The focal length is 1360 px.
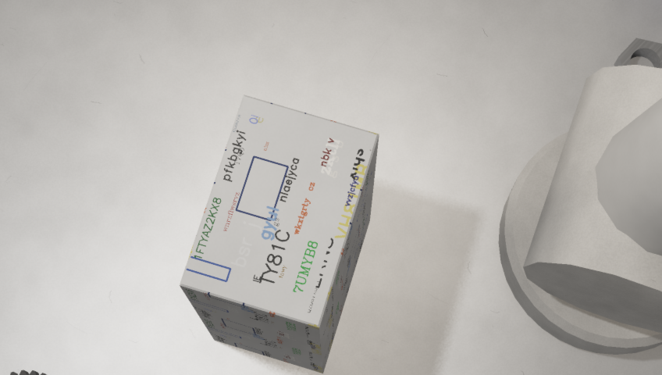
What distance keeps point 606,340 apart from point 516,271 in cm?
5.7

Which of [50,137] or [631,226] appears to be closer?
[631,226]

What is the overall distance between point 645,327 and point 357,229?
5.97 inches

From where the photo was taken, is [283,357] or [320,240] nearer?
[320,240]

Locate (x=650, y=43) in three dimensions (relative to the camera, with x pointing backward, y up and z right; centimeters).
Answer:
(-74.6, 7.9, 17.6)

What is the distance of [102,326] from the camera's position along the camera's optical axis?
0.723 metres

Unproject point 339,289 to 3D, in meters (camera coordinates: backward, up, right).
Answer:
(-0.624, -0.047, 0.004)

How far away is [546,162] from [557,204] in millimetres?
91

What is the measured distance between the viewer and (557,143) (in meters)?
0.711

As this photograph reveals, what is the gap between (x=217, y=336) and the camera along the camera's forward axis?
697mm

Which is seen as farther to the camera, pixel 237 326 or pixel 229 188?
pixel 237 326

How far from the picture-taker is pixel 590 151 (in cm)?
61.8

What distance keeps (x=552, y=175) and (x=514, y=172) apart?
1.56 inches

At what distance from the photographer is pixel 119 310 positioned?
72.5 centimetres

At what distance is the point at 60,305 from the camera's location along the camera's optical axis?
72.6 centimetres

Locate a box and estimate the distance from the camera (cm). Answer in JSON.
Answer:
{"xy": [282, 233], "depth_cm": 56.4}

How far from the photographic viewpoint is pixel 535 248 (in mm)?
626

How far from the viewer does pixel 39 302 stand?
0.726 meters
